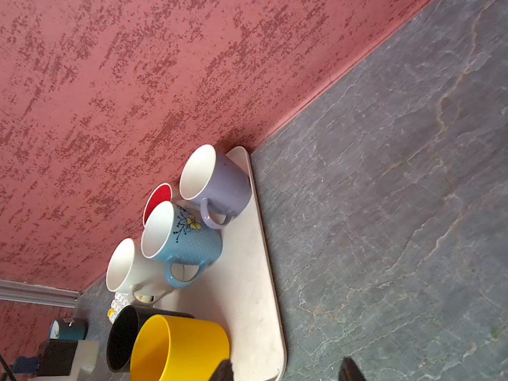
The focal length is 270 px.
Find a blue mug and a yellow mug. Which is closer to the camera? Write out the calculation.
Blue mug: at (180, 240), depth ≈ 37.3 cm
Yellow mug: at (180, 350), depth ≈ 29.9 cm
Comparison: 29.9 < 37.3
Closer to the camera: yellow mug
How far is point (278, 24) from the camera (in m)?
0.36
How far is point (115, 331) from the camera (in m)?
0.39
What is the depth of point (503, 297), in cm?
21.6
